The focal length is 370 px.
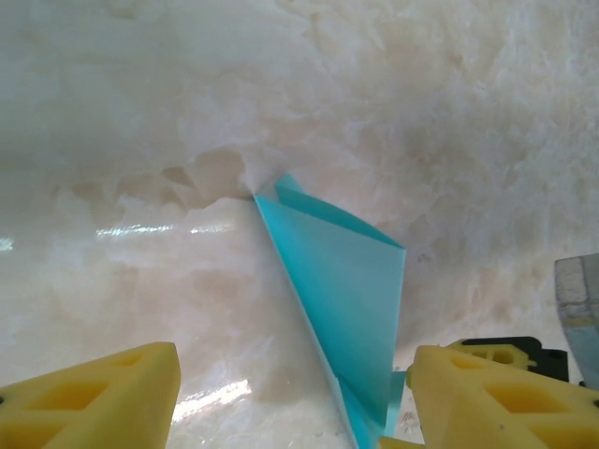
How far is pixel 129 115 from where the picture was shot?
15.4cm

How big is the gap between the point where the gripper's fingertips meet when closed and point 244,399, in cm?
11.1

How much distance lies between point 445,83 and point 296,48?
131 mm

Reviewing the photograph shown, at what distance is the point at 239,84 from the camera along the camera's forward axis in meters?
0.181

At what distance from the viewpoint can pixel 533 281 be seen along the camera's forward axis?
35.0 cm

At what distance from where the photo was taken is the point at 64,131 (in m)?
0.142

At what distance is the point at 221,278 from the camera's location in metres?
0.179

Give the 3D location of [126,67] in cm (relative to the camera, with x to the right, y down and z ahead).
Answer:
(-7.0, -6.7, 15.3)

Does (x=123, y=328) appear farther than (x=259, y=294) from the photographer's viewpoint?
No

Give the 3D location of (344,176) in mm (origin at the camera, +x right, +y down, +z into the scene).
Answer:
(31, -31, 219)

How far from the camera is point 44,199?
0.455 ft

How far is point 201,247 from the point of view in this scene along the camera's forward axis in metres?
0.173

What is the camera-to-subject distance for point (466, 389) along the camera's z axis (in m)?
0.068

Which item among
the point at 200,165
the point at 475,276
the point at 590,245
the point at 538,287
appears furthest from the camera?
the point at 590,245

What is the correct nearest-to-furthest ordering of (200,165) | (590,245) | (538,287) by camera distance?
(200,165)
(538,287)
(590,245)

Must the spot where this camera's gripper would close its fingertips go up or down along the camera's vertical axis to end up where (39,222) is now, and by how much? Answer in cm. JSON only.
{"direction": "up", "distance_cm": 3.6}

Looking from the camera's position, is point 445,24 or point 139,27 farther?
point 445,24

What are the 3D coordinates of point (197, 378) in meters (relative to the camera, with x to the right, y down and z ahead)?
(-0.046, 0.071, 0.174)

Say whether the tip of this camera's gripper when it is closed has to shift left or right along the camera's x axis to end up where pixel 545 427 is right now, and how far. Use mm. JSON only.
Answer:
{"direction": "right", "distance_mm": 39}

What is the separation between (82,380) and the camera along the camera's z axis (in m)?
0.072

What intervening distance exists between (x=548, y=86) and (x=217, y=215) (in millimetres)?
365

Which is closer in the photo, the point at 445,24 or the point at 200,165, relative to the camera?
the point at 200,165

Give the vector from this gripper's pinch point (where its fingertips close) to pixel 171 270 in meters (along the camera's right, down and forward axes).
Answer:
(-0.056, -0.015, 0.072)

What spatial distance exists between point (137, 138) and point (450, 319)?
24.8cm

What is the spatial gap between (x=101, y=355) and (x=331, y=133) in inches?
6.32

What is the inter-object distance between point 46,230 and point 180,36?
0.331 feet

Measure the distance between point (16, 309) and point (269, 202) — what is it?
0.113 meters
